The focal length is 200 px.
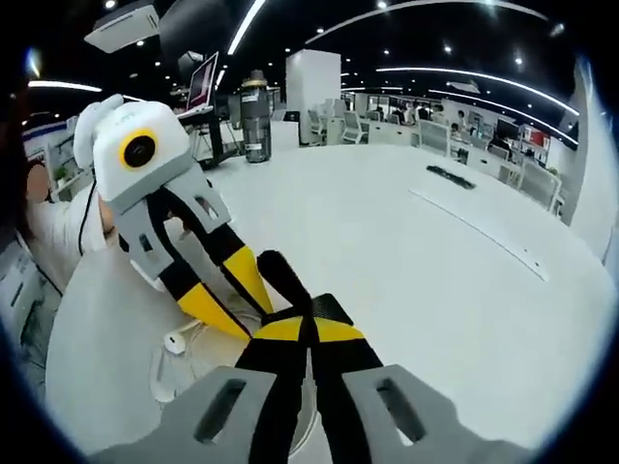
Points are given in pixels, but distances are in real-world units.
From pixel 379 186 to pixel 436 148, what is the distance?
2102 mm

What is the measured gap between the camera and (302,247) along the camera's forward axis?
0.20 meters

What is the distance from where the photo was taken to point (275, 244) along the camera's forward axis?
21.0 centimetres

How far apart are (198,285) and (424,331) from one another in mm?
160

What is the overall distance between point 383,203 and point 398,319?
0.653 feet

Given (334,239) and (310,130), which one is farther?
(310,130)

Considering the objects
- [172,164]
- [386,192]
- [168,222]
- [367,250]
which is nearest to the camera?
[172,164]

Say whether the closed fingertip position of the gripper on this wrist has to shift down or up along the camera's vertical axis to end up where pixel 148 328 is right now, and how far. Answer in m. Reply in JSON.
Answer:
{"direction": "down", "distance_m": 0.023}

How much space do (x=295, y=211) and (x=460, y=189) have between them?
15.63 inches

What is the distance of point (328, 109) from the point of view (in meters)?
3.51

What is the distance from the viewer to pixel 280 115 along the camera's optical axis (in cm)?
247.1

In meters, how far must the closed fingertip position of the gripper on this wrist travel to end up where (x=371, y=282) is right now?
0.06

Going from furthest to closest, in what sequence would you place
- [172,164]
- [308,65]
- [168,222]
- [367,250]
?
1. [308,65]
2. [168,222]
3. [367,250]
4. [172,164]

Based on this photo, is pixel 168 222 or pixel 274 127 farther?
pixel 274 127

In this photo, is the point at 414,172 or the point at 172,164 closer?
the point at 172,164

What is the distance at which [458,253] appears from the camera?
0.19 m

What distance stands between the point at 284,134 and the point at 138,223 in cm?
217.1

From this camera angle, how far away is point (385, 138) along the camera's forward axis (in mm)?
2426

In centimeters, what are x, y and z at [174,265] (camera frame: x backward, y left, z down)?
(-10.9, 8.6, 2.2)

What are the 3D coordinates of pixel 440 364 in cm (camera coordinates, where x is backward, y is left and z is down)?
(-9.4, -9.0, 9.1)

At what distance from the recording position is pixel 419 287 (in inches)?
6.15

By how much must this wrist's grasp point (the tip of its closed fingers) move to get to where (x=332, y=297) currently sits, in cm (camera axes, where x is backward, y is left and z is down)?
(-2.0, -0.7, -0.5)

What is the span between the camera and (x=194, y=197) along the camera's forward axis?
0.13 meters

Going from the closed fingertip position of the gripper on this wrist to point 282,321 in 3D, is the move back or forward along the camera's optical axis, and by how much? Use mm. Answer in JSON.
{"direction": "back", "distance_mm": 22}

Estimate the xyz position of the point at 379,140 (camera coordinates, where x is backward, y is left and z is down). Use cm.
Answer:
(-253.9, -99.2, -125.8)

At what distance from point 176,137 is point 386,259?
0.21 m

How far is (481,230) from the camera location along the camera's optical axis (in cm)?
23.2
